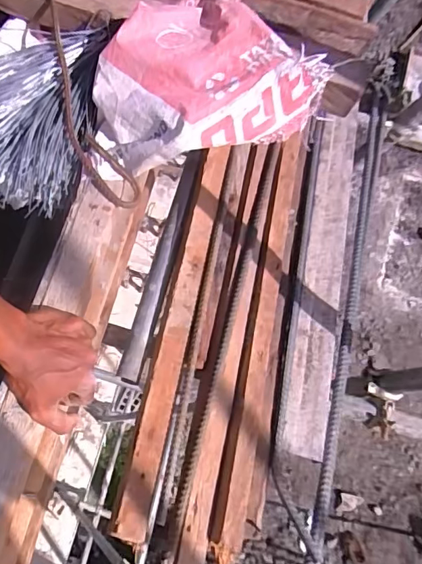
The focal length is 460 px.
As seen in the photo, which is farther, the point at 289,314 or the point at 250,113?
the point at 289,314

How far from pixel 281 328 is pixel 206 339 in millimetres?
181

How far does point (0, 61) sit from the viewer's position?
61.9 cm

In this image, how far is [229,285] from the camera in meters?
0.957

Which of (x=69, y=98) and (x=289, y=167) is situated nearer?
(x=69, y=98)

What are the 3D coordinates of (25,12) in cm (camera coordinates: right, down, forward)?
(-27.5, -40.0, 63.5)

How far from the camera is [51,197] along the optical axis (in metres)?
0.586

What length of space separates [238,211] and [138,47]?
504mm

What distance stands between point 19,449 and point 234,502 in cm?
47.7

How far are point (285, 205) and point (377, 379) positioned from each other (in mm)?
394

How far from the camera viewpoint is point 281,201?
107.9 cm

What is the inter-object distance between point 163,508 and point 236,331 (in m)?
0.345

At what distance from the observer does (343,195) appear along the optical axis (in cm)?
112.1

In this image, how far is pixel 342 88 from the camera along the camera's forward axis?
61.5cm

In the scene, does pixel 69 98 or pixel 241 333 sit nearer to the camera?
pixel 69 98

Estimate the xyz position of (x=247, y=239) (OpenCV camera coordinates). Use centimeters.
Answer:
(6.0, -8.8, 99.9)

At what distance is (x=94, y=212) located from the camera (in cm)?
55.7

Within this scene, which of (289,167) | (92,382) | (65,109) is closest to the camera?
(92,382)

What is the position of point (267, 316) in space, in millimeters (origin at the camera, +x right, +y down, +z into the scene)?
(95, 67, 955)

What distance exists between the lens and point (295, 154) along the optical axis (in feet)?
3.765

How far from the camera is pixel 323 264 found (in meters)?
1.056

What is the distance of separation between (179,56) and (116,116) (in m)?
0.099

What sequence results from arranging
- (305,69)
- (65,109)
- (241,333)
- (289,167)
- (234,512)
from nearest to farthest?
(305,69), (65,109), (234,512), (241,333), (289,167)
